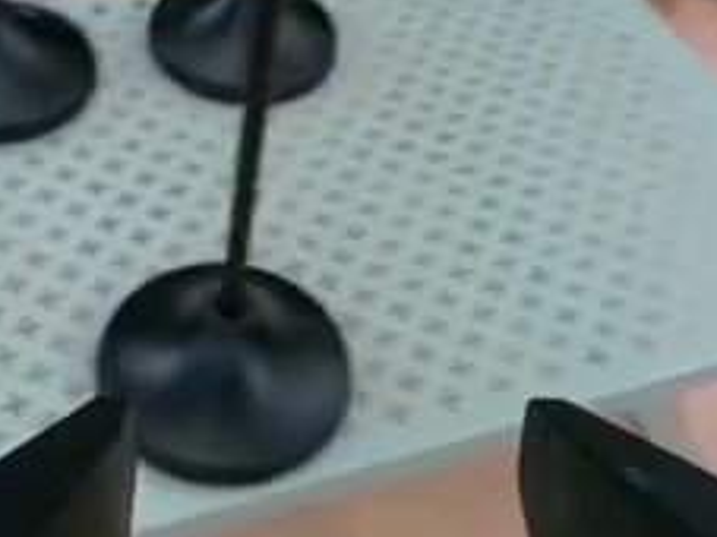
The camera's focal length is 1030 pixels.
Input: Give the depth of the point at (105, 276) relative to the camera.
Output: 11.5 inches.
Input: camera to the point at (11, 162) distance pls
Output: 12.4 inches.
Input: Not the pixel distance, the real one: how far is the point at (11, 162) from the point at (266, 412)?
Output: 5.0 inches.
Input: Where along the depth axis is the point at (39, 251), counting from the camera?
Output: 11.6 inches.
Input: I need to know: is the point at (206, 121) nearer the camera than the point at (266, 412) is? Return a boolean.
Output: False
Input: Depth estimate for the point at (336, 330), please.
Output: 11.1 inches.
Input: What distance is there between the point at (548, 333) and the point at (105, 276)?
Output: 5.1 inches.
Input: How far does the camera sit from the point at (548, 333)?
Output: 12.2 inches.
